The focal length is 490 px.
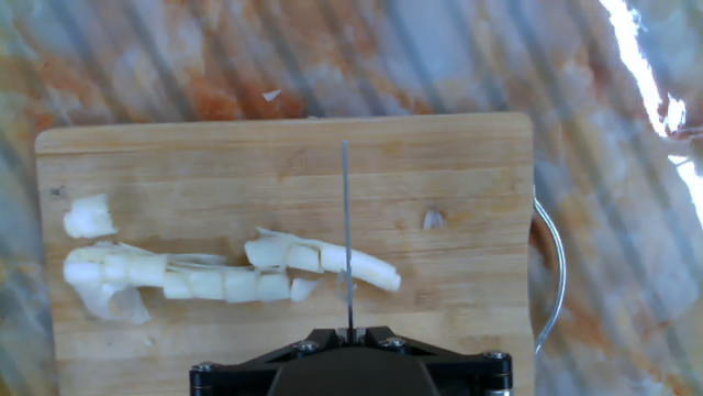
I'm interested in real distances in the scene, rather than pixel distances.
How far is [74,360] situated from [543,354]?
1.115ft

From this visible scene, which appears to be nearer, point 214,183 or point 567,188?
point 214,183

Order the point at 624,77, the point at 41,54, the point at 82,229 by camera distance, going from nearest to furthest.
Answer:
the point at 82,229
the point at 41,54
the point at 624,77

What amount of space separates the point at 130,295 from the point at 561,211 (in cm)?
31.3

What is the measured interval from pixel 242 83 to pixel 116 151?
96 millimetres

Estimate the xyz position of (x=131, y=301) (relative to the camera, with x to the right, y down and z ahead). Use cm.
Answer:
(-15.0, 6.5, 33.2)

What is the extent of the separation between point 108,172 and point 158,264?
0.07 metres

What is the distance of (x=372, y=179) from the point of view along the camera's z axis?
1.136ft

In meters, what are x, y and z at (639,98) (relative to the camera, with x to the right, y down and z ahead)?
(0.214, -0.080, 0.375)

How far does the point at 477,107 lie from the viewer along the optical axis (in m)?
0.37

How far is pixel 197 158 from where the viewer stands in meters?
0.34

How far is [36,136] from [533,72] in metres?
0.36

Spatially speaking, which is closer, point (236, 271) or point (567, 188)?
point (236, 271)

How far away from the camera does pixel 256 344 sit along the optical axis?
1.146 feet

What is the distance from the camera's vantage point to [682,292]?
0.39 m

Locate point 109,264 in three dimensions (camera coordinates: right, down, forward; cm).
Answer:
(-15.8, 3.8, 31.9)

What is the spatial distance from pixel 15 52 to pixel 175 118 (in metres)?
0.12

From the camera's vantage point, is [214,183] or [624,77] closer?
[214,183]

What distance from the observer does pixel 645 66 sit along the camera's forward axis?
0.37m

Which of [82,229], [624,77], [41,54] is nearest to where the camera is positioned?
[82,229]

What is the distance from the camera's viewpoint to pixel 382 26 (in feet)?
1.17

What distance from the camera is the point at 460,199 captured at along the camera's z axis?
1.152ft

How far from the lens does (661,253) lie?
15.12 inches
